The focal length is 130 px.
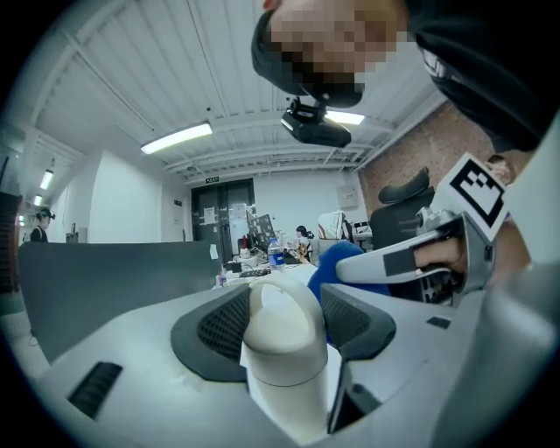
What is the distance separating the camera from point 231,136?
6.630 feet

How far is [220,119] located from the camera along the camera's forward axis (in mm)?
1573

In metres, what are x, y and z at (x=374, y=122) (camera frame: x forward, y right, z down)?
(1.782, 1.689, -1.803)

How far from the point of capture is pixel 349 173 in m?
3.486

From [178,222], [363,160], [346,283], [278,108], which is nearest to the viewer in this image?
[346,283]

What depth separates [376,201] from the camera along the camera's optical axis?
9.353ft

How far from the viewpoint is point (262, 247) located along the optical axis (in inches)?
43.15

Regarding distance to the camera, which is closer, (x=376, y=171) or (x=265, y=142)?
(x=265, y=142)

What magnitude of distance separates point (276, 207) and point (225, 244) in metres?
1.630

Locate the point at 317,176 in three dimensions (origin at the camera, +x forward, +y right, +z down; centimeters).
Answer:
(342.7, 94.3, -120.2)

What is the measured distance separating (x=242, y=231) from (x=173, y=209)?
5.675ft

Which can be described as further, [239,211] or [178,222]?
[239,211]

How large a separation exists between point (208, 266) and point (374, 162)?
3.761 metres

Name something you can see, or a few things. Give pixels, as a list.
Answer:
- container [281, 340]

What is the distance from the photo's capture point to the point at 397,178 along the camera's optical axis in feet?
6.910

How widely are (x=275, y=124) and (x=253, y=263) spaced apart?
2158 millimetres

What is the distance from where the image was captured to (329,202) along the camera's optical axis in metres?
3.375

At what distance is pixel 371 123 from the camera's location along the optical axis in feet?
5.820
